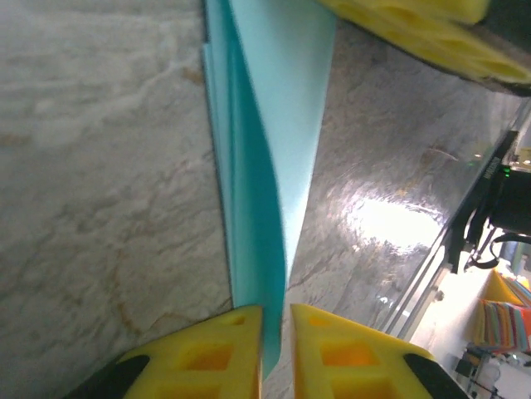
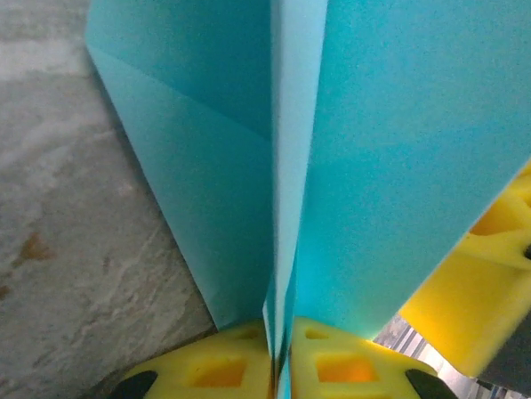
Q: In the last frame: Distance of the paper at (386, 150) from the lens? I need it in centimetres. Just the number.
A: 5.4
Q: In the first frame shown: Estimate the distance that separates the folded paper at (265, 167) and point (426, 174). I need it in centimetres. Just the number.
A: 14.1
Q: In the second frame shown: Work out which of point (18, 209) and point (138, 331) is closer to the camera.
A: point (18, 209)
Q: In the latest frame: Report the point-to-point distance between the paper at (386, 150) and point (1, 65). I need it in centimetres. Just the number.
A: 5.3
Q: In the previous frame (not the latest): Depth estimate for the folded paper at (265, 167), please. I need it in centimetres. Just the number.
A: 7.7
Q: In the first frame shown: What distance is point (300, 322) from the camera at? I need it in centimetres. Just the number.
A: 7.8
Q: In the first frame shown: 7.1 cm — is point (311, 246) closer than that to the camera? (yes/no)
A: no
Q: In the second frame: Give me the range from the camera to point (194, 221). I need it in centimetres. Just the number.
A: 6.5
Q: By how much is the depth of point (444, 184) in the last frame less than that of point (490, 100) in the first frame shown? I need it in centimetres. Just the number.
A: 20.5
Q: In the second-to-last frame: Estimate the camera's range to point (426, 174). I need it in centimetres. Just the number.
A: 18.5
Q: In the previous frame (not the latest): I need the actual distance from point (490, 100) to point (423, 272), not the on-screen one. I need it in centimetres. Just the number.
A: 15.1
